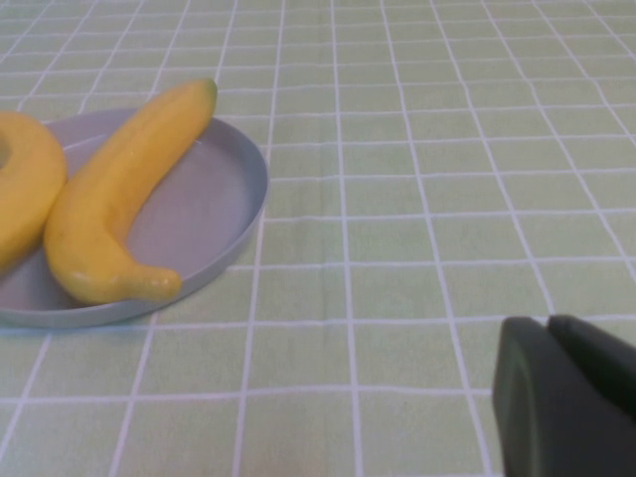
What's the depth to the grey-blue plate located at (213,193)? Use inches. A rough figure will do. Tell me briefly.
Maybe 15 inches.
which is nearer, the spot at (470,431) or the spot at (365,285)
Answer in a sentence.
The spot at (470,431) is closer.
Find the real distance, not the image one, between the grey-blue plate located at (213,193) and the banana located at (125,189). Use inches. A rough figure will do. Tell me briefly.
Roughly 2 inches in a straight line.
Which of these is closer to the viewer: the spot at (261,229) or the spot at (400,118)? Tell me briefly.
The spot at (261,229), it seems.
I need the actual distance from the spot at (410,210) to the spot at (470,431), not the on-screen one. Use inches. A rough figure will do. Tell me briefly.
Around 6 inches, point to point.
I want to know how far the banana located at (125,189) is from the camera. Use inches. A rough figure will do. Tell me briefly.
Around 13 inches.
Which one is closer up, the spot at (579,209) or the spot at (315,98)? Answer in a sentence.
That's the spot at (579,209).
